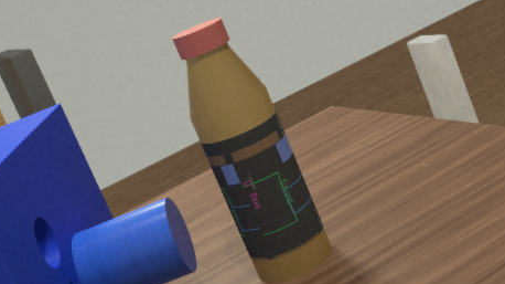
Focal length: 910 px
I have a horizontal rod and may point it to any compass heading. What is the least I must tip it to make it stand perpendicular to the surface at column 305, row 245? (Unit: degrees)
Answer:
1
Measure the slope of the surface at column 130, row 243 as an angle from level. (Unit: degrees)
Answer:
59
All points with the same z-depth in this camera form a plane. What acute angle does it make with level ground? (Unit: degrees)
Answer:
77
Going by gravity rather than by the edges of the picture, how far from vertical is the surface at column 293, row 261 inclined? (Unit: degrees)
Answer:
0
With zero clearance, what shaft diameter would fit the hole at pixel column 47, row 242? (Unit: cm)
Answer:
2.9
